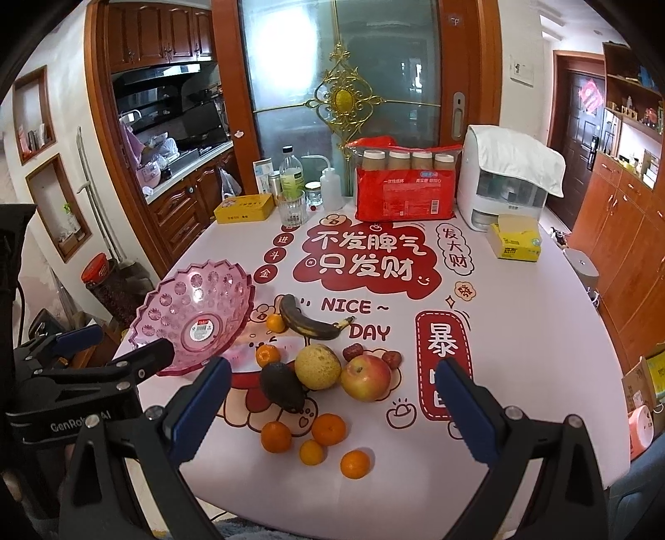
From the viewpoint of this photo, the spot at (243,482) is 25.6 centimeters away.
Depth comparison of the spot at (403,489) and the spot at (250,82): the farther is the spot at (250,82).
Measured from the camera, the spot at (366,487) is 25.1 centimeters away.
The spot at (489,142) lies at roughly 45.1 centimeters from the camera.
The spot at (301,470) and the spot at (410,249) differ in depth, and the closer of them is the spot at (301,470).
